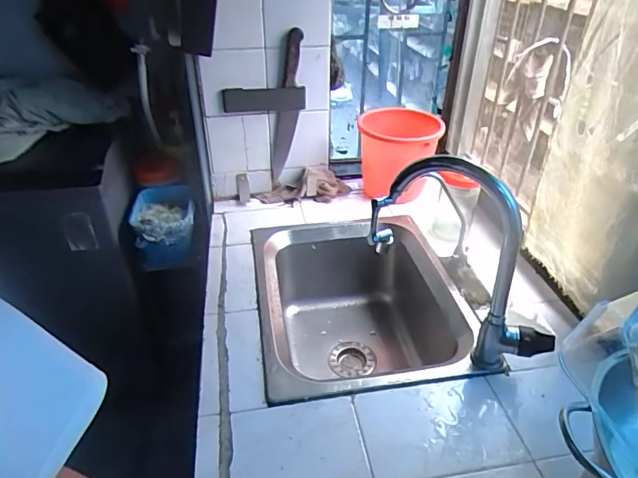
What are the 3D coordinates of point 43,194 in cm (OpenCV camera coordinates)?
(-63.6, -10.2, 107.6)

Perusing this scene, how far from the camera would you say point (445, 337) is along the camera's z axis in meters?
1.11

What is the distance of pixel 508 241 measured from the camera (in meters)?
0.68

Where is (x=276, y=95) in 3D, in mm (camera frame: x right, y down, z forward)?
(-98, -330, 1074)

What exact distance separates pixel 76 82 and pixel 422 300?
111.0 centimetres

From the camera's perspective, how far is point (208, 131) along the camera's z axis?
1.10 m

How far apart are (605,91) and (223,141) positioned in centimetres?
79.3

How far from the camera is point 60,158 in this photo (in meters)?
1.13

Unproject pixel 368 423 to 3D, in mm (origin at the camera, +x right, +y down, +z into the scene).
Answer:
(73, 273, 689)

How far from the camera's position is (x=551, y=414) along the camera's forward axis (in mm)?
708

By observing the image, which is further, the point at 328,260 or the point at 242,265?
the point at 328,260

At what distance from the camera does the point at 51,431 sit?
347mm

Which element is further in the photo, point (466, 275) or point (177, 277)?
point (177, 277)

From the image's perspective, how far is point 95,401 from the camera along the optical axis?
1.277ft

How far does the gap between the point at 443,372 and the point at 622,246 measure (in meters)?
0.33

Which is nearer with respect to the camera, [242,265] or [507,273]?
[507,273]

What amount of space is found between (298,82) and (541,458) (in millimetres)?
861

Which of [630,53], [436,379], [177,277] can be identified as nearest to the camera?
[630,53]

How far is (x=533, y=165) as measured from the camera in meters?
1.08

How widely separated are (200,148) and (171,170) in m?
0.20

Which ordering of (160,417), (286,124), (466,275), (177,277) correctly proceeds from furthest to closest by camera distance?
(160,417) → (177,277) → (286,124) → (466,275)

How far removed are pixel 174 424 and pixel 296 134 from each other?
93.0cm

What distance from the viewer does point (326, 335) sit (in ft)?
3.60
